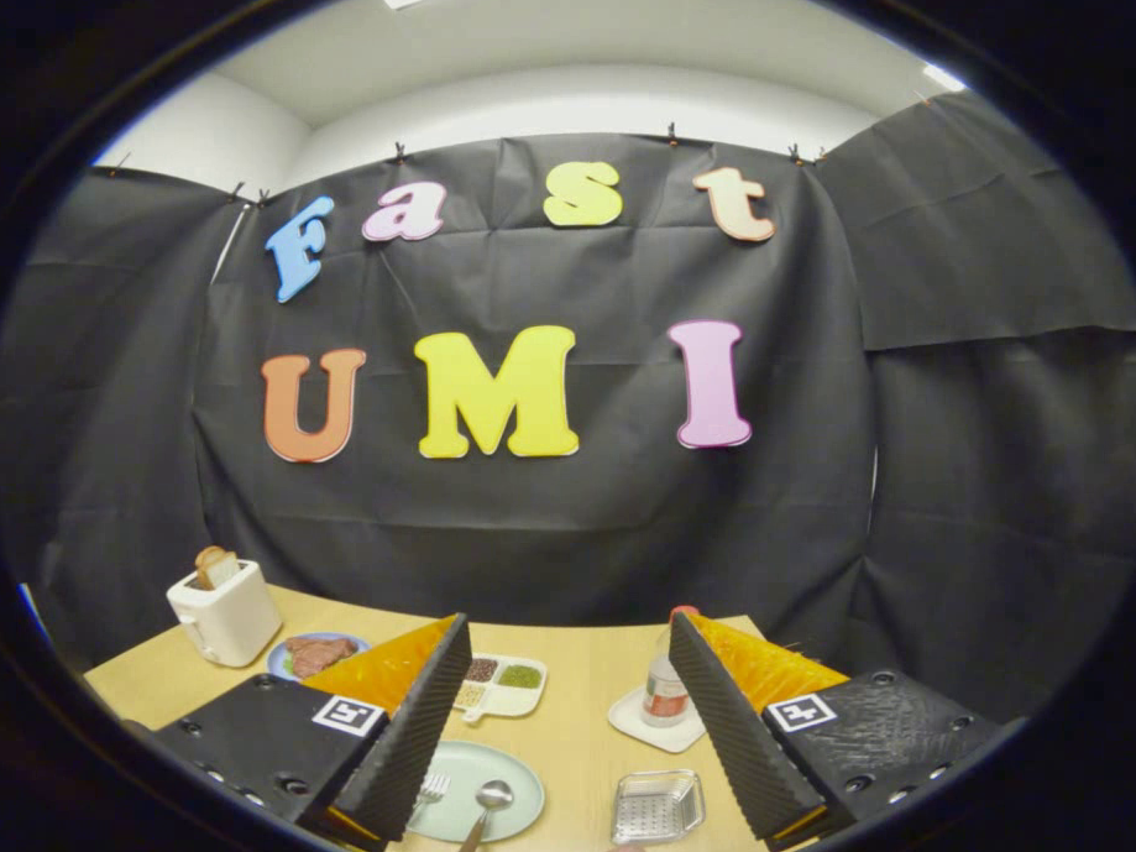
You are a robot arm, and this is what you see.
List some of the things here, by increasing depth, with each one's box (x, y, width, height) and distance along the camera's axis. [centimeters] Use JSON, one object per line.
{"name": "bottle with red cap", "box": [642, 605, 56, 122], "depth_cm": 34.9}
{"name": "meat piece", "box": [286, 638, 70, 42], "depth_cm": 40.5}
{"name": "white compartment tray", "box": [454, 653, 94, 70], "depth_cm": 41.6}
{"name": "yellow letter", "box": [543, 162, 80, 64], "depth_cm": 80.6}
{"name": "yellow letter", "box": [414, 325, 165, 134], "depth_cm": 80.9}

